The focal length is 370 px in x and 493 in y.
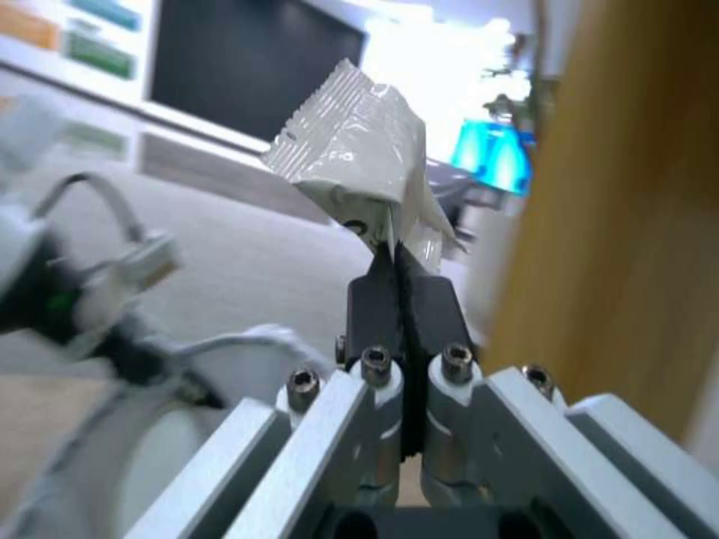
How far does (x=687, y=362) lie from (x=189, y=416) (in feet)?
2.02

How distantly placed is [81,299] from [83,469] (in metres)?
0.11

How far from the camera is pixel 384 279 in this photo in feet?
0.40

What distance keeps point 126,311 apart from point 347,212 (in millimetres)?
266

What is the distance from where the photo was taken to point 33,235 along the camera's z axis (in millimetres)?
253

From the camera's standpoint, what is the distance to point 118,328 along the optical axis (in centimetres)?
30.5

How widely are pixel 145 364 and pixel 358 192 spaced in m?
0.29

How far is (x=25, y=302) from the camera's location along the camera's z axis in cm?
25.5

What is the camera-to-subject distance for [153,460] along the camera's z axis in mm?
318

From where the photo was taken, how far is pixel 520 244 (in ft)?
1.08

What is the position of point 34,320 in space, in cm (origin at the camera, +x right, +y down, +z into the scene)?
(-24.0, 2.8, 26.4)

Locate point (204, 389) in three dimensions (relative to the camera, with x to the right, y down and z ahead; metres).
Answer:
(-0.154, 0.090, 0.356)

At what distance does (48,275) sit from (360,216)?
263 millimetres

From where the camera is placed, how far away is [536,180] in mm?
312

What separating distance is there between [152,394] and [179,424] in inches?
1.26

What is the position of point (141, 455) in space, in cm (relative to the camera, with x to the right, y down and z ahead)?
(-19.5, 12.4, 31.8)

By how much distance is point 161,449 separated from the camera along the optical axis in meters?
0.32

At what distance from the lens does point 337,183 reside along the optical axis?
123 mm
